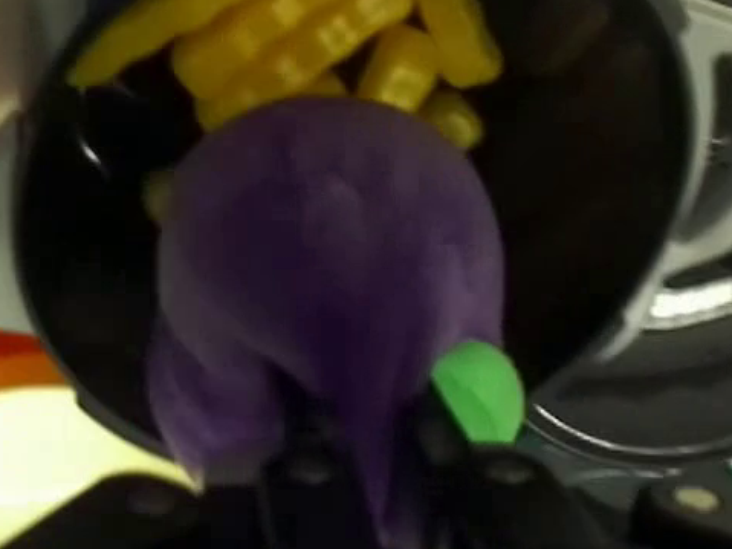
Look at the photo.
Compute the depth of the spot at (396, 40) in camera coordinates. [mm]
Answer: ~244 mm
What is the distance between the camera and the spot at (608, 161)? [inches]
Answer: ~9.0 in
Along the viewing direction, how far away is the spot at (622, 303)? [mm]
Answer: ~223 mm
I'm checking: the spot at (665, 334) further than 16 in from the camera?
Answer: no
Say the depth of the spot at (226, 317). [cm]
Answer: ~16.2 cm
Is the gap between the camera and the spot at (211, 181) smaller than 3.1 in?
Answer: no
